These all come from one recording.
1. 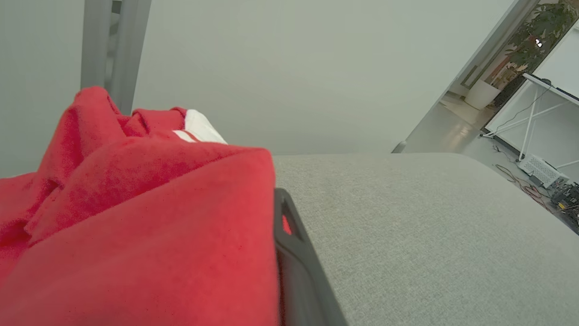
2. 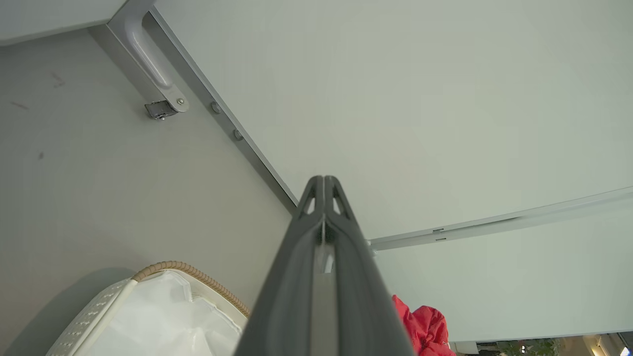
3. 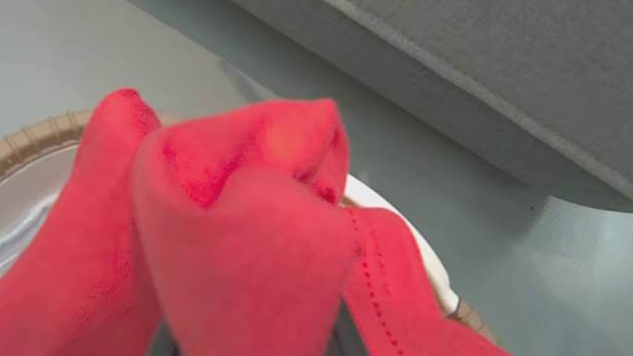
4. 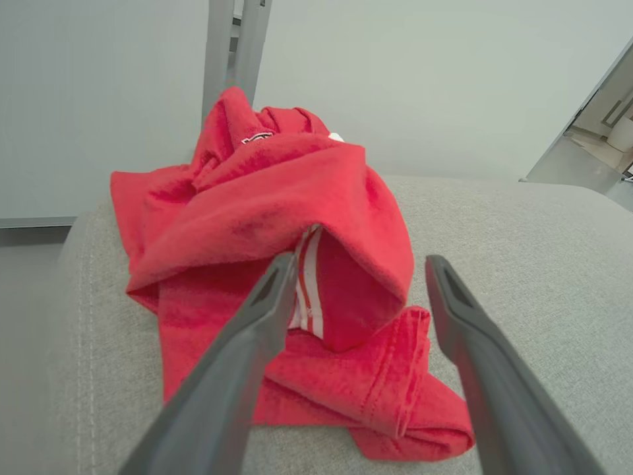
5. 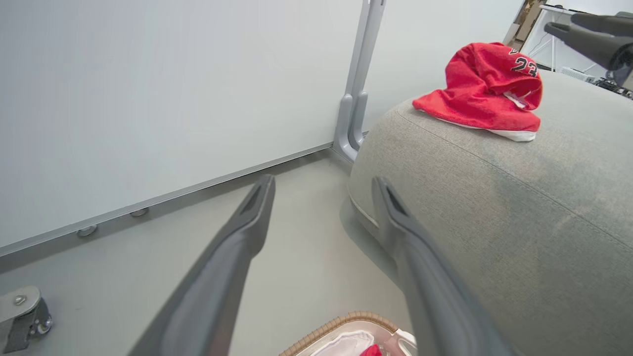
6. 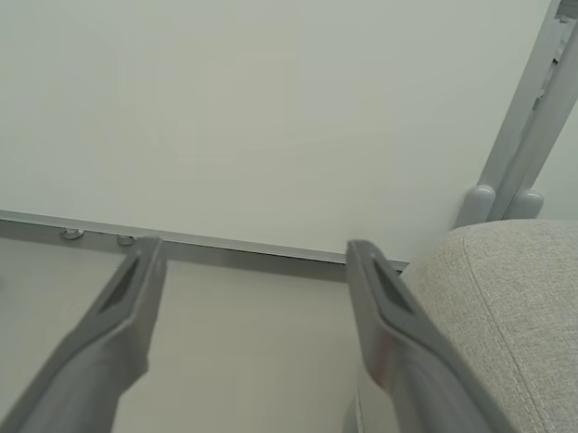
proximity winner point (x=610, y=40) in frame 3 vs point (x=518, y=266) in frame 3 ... Point (x=610, y=40) in frame 3.
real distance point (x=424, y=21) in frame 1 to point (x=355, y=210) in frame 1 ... 0.622 m.
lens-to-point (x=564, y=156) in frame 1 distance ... 2.771 m.
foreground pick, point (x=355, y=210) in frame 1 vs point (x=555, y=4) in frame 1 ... Point (x=355, y=210) in frame 1.
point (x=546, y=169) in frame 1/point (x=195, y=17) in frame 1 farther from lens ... Point (x=546, y=169) in frame 1.
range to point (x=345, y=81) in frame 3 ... 0.419 m.
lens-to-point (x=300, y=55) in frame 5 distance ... 0.537 m.
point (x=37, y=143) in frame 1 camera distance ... 0.423 m.
